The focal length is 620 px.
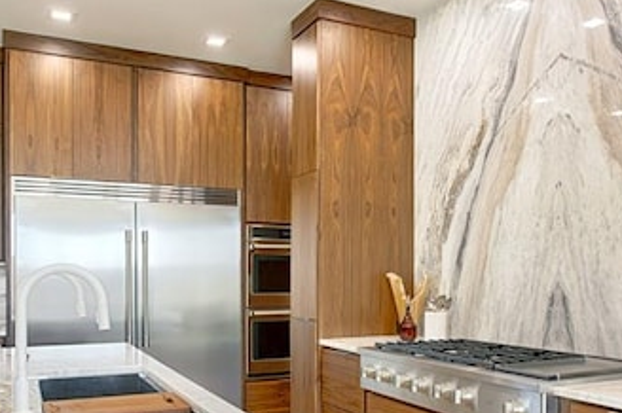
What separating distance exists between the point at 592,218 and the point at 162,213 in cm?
293

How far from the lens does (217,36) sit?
4.39 m

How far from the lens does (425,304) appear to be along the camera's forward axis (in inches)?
149

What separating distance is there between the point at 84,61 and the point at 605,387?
3.88 metres

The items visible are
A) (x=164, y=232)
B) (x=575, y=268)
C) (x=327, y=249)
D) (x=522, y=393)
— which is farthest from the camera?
(x=164, y=232)

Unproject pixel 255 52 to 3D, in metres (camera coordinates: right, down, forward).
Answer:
(-0.42, -1.11, 4.68)

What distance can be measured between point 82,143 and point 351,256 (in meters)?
2.10

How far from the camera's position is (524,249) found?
3126 mm

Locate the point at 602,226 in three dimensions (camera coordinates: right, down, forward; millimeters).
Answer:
(1259, 96, 2743)

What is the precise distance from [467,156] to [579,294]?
1076mm

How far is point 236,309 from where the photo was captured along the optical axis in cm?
470

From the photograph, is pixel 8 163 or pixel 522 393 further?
pixel 8 163

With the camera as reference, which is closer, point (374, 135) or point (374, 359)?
point (374, 359)

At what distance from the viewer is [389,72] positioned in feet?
13.2

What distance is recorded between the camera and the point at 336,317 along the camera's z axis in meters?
3.67

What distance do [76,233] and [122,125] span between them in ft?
2.84

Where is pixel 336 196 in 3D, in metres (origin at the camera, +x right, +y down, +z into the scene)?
(0.15, -0.05, 3.73)

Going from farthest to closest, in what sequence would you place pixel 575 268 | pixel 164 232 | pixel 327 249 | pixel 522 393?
1. pixel 164 232
2. pixel 327 249
3. pixel 575 268
4. pixel 522 393

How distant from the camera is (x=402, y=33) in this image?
4.09 meters

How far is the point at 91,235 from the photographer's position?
168 inches

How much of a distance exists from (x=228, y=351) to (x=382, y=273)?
1497mm

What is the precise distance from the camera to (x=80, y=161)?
4.35 meters

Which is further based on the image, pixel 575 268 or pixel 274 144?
pixel 274 144
